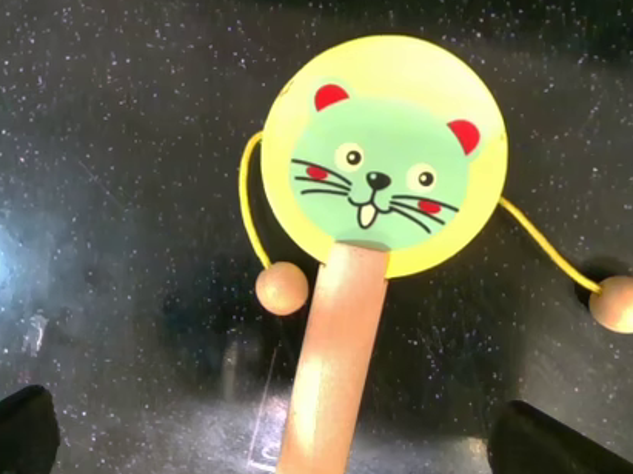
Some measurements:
Depth to the wooden handle at 331,380, please. Answer in cm. Format: JSON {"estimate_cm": 10.4}
distance camera the rattle at 381,257
Answer in cm. Format: JSON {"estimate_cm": 10.6}
Work out how far the wooden handle at 331,380 is from the rattle at 381,257. Answer in cm. Format: JSON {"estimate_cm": 2.7}
